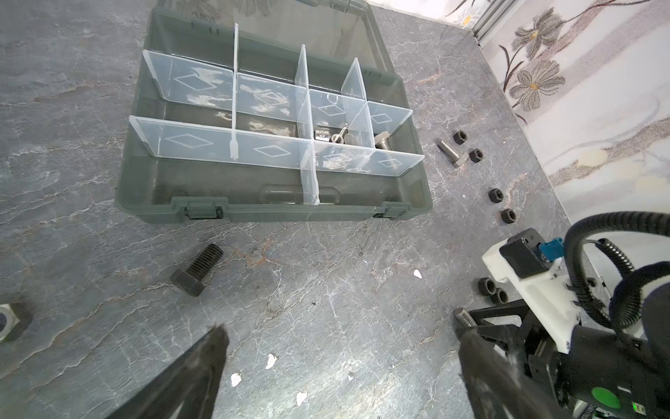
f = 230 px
- Assuming the camera doesn't move, which way should the black screw at pixel x=197, y=270 be pushed sideways so it sits in the horizontal centre of the image?
- right
- Is the gripper positioned left of the silver screw at pixel x=382, y=140?
- yes
- On screen, must the silver screw at pixel x=382, y=140 move down or up to reach the black screw at pixel x=197, y=270?
- down
- Looking at the black screw at pixel x=197, y=270, would the silver screw at pixel x=382, y=140 have to come closer to the camera or go farther from it to end up there?
- closer
